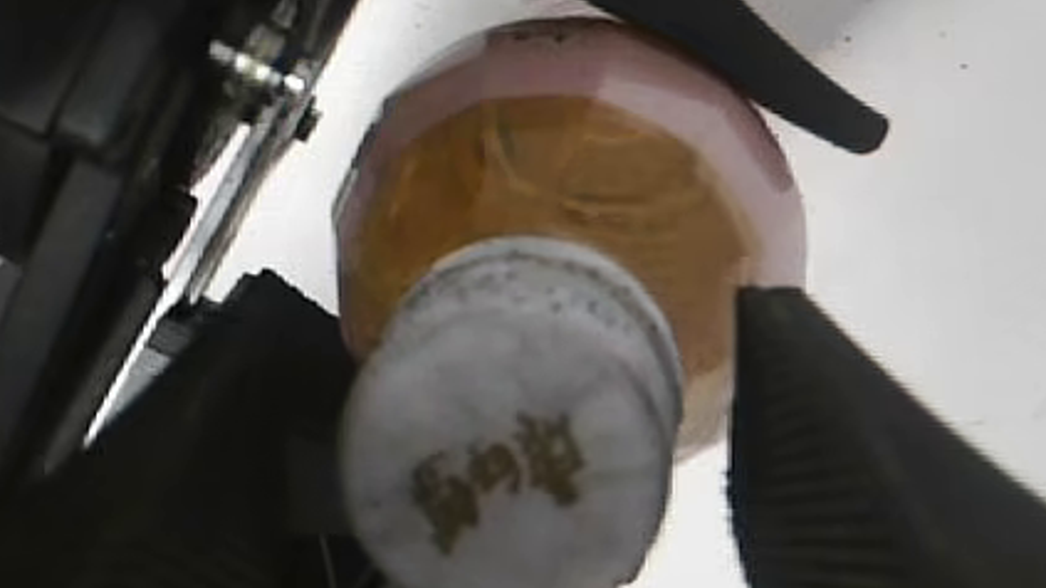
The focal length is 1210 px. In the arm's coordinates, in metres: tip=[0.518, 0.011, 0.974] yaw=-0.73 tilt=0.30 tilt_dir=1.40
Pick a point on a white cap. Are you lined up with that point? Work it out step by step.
White cap: at (508, 448)
Spot straight below the gripper: (513, 386)
Error right in the picture ≈ 0.003 m
Error up in the picture ≈ 0.004 m
Picture right, in the arm's axes = (cos(yaw), sin(yaw)) = (cos(-0.73), sin(-0.73)) = (0.745, -0.667)
Picture up, in the arm's axes = (-sin(yaw), cos(yaw)) = (0.667, 0.745)
Move = error right · picture right + error up · picture up = 0.003 · (0.745, -0.667) + 0.004 · (0.667, 0.745) = (0.005, 0.001) m
New position = tip + move = (0.518, 0.011) + (0.005, 0.001) = (0.523, 0.012) m
Distance to move = √(0.005² + 0.001²) = 0.005 m
Lined up (within 0.02 m)? 0.005 < 0.02, so yes
